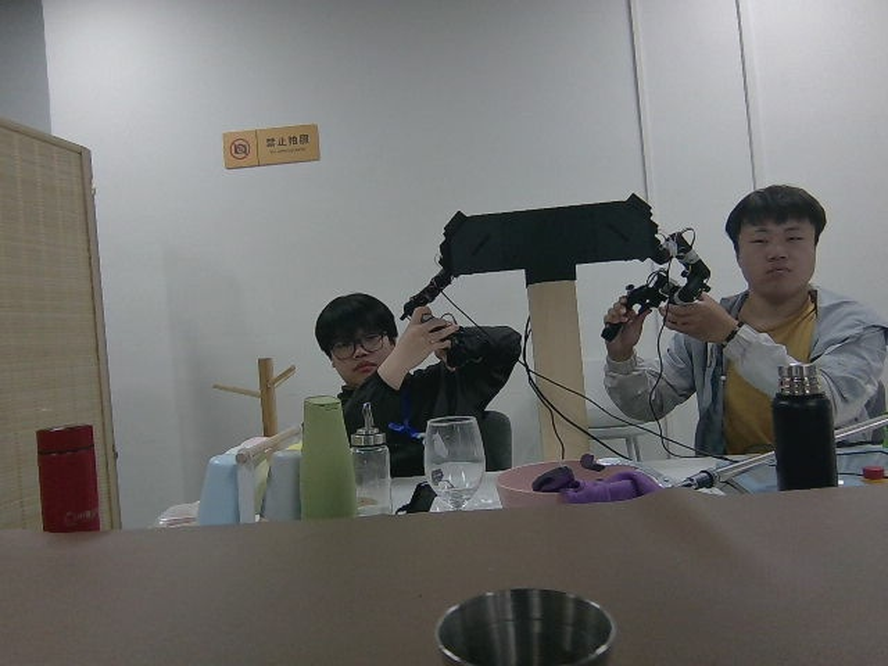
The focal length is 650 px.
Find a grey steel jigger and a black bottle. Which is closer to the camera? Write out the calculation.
Grey steel jigger: at (507, 627), depth ~ 18.9 cm
Black bottle: at (802, 410), depth ~ 81.4 cm
Compare the depths: 18.9 < 81.4
Answer: grey steel jigger
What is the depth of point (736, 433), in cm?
157.0
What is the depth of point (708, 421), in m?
1.622
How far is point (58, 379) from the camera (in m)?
1.718
